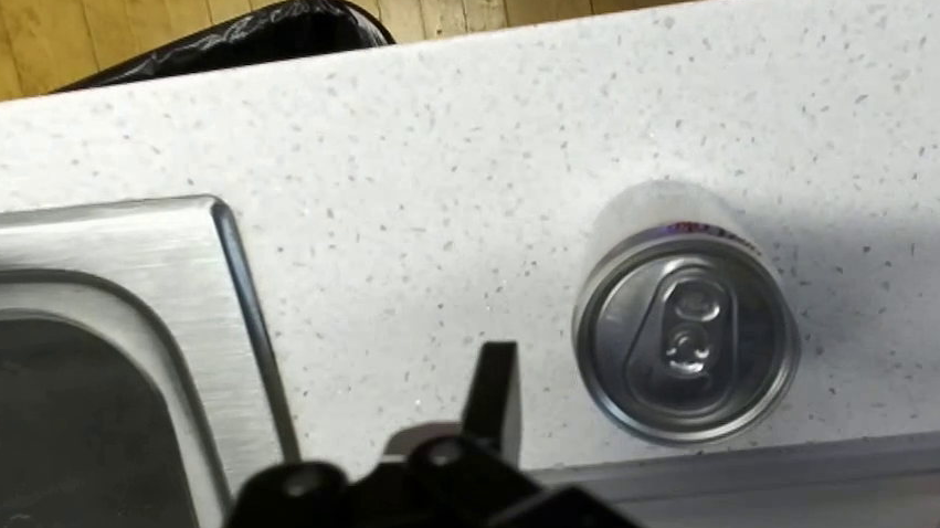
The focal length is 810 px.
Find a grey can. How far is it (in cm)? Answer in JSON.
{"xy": [683, 318], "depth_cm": 19.4}
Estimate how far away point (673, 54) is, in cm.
27.6
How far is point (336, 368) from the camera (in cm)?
30.7
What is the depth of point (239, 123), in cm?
28.6
